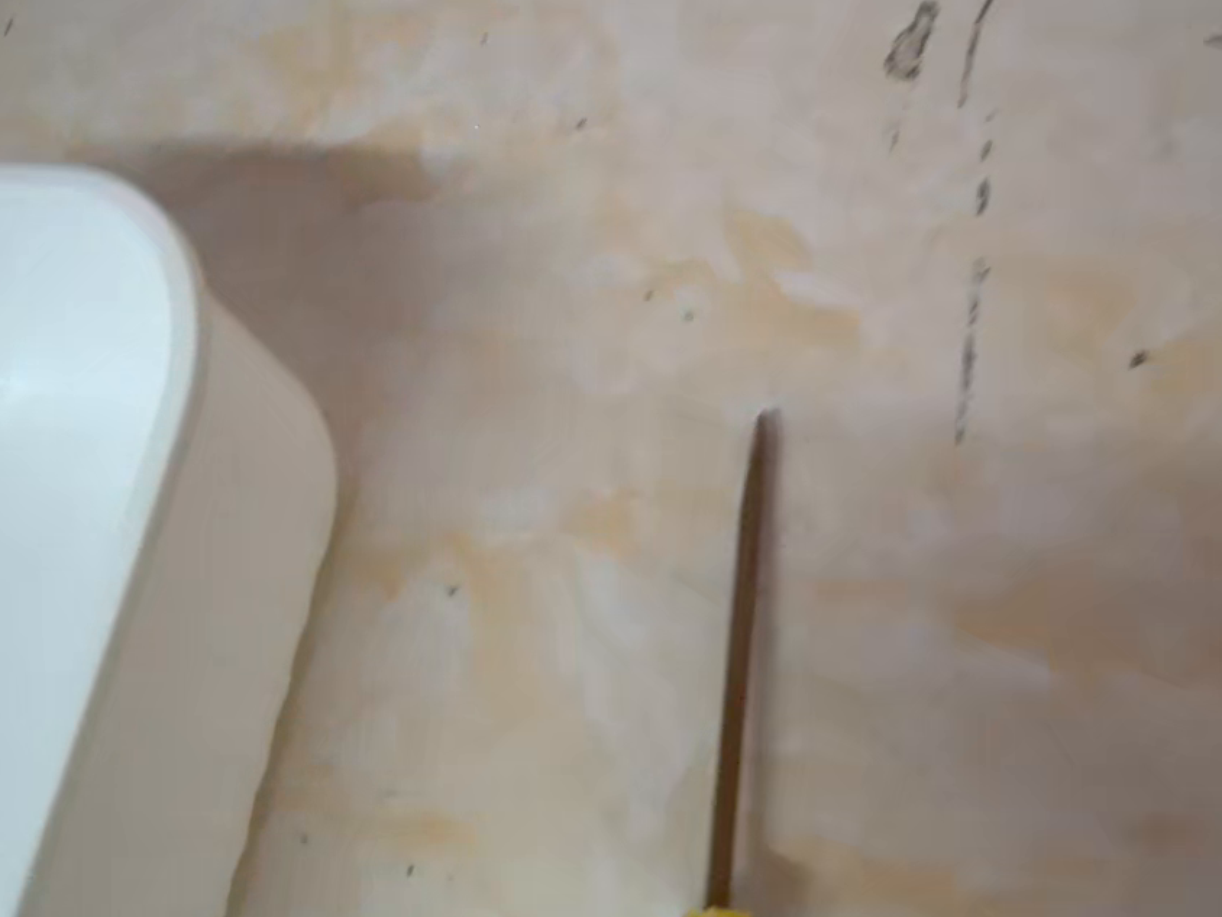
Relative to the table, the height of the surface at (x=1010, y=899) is 0 centimetres.
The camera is 20 centimetres above the table.
